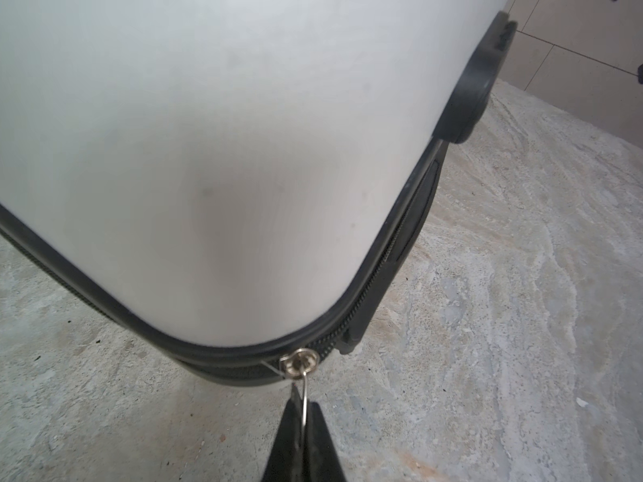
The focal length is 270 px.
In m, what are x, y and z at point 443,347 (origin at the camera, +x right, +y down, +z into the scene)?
(0.092, 0.076, 0.211)

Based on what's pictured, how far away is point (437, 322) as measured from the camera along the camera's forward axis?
222mm

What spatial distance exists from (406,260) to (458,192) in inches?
4.69

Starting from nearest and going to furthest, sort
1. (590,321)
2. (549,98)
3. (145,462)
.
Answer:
(145,462) < (590,321) < (549,98)

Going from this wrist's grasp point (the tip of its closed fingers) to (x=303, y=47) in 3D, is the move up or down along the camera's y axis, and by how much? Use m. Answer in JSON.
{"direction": "up", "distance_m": 0.085}

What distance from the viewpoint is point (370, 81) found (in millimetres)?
52

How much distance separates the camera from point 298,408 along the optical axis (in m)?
0.08

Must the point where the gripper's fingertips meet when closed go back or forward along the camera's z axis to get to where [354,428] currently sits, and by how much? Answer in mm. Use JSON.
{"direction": "forward", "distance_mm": 80}

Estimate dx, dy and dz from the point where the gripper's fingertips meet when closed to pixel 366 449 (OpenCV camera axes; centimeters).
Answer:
(3.7, 6.6, 7.4)

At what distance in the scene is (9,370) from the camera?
0.16 metres

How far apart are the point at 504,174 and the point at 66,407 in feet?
1.51

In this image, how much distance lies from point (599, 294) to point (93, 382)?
409mm

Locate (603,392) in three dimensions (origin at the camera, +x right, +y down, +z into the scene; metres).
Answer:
(0.199, 0.101, 0.206)

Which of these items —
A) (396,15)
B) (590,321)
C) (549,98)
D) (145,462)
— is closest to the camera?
(396,15)

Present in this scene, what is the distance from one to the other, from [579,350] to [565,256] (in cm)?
9.2

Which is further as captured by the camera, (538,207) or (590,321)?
(538,207)

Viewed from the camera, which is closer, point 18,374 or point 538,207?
point 18,374

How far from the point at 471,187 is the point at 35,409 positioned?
0.42 m

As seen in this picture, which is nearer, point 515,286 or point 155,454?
point 155,454

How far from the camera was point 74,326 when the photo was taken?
0.19 m

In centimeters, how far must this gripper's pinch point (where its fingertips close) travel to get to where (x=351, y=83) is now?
9.2

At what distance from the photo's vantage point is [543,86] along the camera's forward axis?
22.10 inches

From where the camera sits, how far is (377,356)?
0.657 feet

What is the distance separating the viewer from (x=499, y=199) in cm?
31.9

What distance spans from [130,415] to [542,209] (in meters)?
0.41

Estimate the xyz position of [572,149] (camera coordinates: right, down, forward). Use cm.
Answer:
(32.8, -11.1, 39.3)

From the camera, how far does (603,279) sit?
267 mm
